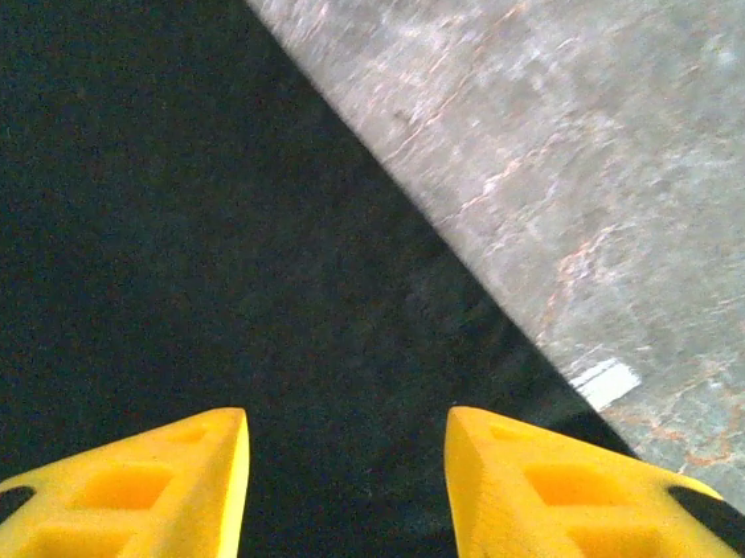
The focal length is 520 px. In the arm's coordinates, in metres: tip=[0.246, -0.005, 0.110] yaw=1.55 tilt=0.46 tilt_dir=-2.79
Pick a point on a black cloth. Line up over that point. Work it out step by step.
Black cloth: pixel (162, 239)
Spot straight below the gripper: (393, 324)
Gap right in the image: about -0.090 m
Gap up in the image: about 0.030 m
Image right, in the arm's axes = (cos(yaw), sin(yaw)) = (cos(1.55), sin(1.55)) = (0.021, 1.000)
Image up, in the arm's axes = (-sin(yaw), cos(yaw)) = (-1.000, 0.021)
Move = gap right * image right + gap up * image up = -0.090 * (0.021, 1.000) + 0.030 * (-1.000, 0.021) = (-0.032, -0.089) m
Target = tip + move = (0.246, -0.005) + (-0.032, -0.089) = (0.214, -0.094) m
Distance to move = sqrt((-0.032)^2 + (-0.089)^2) = 0.095 m
Lined up already (within 0.02 m)? 0.095 >= 0.02, so no
